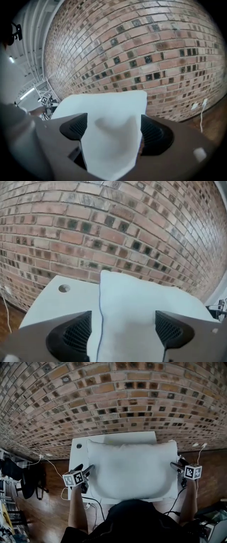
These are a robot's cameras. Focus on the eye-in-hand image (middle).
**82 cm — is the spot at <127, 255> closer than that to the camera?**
yes

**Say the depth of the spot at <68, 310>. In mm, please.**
about 245 mm

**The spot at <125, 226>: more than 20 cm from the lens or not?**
yes

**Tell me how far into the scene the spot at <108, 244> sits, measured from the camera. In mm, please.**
about 352 mm

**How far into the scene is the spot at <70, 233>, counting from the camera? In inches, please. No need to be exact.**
about 12 in

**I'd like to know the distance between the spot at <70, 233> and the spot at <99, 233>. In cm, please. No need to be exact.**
about 14 cm

